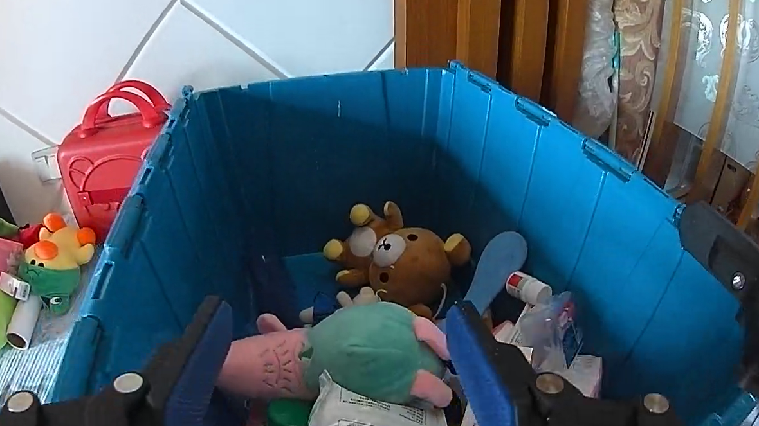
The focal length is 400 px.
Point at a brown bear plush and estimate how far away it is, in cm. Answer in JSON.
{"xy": [409, 273], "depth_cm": 50.4}
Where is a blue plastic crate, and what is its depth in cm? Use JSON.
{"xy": [270, 166], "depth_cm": 58.2}
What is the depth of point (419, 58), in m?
0.75
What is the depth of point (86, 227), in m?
0.65
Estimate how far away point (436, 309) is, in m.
0.52
